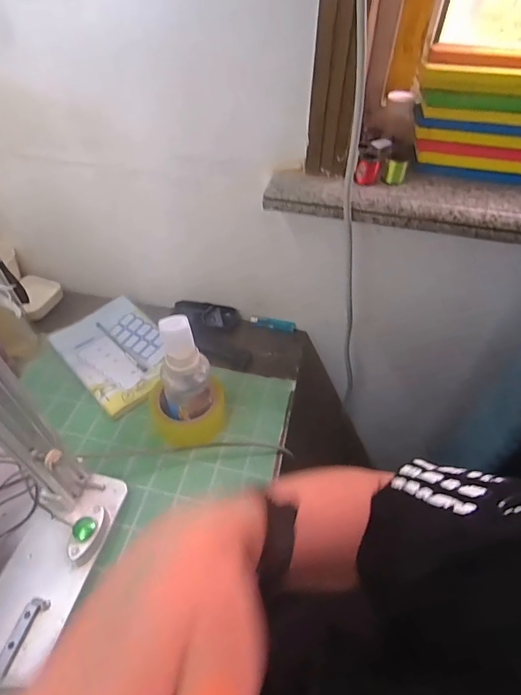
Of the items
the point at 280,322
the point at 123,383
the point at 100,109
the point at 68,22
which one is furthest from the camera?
the point at 280,322

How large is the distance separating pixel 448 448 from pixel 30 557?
687 mm

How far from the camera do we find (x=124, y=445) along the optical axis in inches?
23.02

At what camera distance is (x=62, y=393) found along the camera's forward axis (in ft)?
2.068

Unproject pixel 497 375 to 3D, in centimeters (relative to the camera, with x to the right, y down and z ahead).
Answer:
(34.9, 4.0, 59.1)

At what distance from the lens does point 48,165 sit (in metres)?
0.586

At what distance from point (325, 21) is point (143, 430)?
1.778ft

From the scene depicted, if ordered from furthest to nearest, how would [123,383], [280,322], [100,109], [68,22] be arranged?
[280,322]
[123,383]
[100,109]
[68,22]

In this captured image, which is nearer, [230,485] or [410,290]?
[230,485]

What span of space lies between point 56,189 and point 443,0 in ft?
1.943

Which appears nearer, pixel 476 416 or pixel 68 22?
pixel 68 22

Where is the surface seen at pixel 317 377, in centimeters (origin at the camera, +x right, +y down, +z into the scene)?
(10.5, 5.2, 74.2)

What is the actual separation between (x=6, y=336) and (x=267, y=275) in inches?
16.06

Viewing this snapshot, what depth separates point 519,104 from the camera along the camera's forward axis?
44.5cm

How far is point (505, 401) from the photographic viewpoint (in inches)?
23.37

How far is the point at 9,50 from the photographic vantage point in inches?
18.93

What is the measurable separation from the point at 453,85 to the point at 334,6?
0.175m

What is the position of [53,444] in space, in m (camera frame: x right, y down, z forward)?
(-0.214, 0.099, 0.435)

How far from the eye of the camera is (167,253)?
0.650 metres

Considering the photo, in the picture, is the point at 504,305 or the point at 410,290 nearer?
the point at 504,305

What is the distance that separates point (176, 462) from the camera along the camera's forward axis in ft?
1.861

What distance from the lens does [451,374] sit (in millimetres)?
685

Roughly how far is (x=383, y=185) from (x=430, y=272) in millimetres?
199
